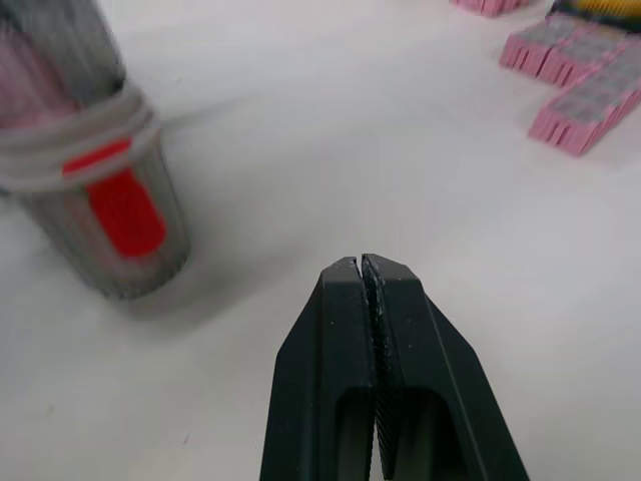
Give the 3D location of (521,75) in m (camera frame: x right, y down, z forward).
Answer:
(0.156, -0.130, 0.305)

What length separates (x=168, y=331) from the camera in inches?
5.81

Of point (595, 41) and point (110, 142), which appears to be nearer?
point (110, 142)

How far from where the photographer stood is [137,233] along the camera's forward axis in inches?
5.15

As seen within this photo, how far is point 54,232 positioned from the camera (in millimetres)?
125

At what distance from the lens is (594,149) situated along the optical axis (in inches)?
9.37

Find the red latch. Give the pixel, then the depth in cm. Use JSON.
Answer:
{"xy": [125, 210], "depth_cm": 12.5}

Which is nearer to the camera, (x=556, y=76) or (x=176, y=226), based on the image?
(x=176, y=226)

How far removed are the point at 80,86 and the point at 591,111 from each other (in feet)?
0.867

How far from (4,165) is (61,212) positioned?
20mm

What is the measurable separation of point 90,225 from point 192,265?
5.2 cm

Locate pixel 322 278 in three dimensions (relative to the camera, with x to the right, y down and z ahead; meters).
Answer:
(0.000, 0.007, 0.079)

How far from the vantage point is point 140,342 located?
14.5 cm

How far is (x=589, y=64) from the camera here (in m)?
0.277

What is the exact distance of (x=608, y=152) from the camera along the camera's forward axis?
0.775ft

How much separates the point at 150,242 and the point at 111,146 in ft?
0.120

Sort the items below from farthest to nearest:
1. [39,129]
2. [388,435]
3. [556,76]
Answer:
[556,76]
[39,129]
[388,435]

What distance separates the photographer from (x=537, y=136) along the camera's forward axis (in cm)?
24.3
